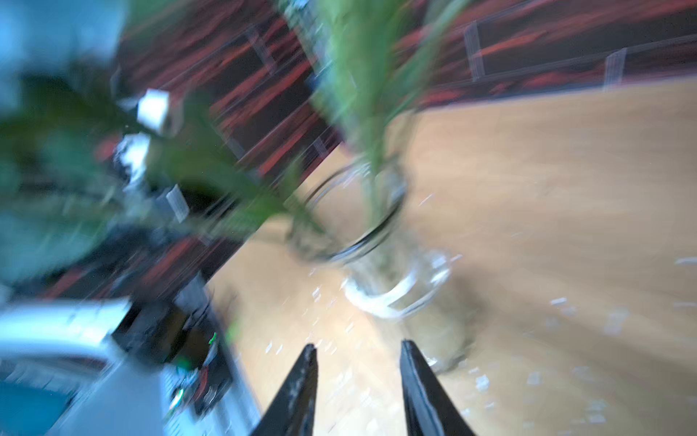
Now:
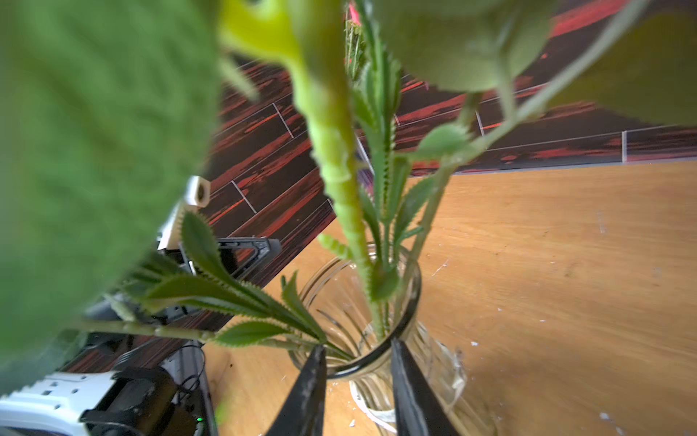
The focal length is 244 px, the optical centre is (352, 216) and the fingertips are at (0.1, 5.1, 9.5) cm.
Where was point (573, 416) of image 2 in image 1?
[534, 303]
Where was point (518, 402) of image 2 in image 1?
[489, 297]
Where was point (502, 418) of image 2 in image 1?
[475, 310]
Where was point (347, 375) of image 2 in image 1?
[344, 257]
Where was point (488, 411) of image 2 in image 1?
[463, 306]
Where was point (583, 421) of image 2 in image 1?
[542, 305]
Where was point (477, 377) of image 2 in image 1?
[456, 282]
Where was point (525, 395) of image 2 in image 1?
[495, 292]
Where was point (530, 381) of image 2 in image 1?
[501, 281]
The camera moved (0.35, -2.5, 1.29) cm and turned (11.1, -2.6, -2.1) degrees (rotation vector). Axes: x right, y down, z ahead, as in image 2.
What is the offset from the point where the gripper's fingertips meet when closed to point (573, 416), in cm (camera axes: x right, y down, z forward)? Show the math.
Match in image 1: (534, 303)
Lens distortion: small, but non-square pixels can throw off triangulation
Estimated depth ≈ 22.0 cm
Right of the camera ≈ 19.9 cm
Down from the camera ≈ 17.0 cm
Offset = (right, down, depth) - fingertips = (19.9, 17.0, 22.0) - (0.1, 5.1, 9.5) = (19.8, 11.9, 12.5) cm
If I closed now, would that point be between the fingertips? no
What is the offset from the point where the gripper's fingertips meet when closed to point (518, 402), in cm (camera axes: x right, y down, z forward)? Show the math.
Match in image 1: (489, 297)
Lens distortion: small, but non-square pixels can throw off triangulation
Estimated depth ≈ 24.6 cm
Right of the camera ≈ 16.7 cm
Down from the camera ≈ 17.5 cm
Offset = (right, down, depth) - fingertips = (16.7, 17.5, 24.6) - (0.1, 5.1, 9.5) = (16.6, 12.4, 15.1) cm
If I closed now, would that point be between the fingertips? no
